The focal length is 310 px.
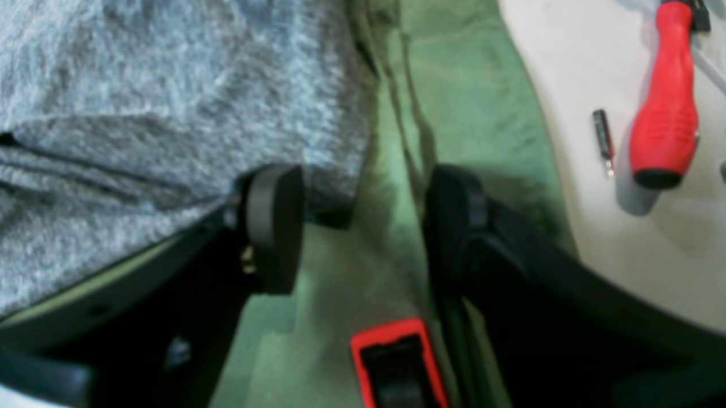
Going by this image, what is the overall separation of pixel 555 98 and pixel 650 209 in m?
0.059

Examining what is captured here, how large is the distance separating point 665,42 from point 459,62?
81mm

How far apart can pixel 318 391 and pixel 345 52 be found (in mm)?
130

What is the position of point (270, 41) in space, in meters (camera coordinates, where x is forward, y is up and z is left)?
(0.128, 0.066, 0.038)

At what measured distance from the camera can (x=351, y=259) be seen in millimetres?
122

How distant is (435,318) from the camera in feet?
0.349

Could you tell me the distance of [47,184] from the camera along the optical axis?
0.406ft

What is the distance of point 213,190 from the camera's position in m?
0.127

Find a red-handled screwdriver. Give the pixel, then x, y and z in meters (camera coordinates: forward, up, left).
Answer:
(667, 113), at (0.114, 0.033, -0.113)

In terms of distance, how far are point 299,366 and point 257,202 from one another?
73mm

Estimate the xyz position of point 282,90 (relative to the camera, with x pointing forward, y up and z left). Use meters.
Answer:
(0.126, 0.046, 0.032)

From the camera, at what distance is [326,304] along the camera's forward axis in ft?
0.395

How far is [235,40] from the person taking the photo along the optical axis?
0.130 m

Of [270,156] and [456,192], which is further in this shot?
[270,156]

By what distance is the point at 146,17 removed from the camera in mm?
136

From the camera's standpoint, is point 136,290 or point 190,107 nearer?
point 136,290

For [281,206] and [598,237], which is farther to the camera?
[598,237]

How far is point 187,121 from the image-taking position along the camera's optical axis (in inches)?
5.01
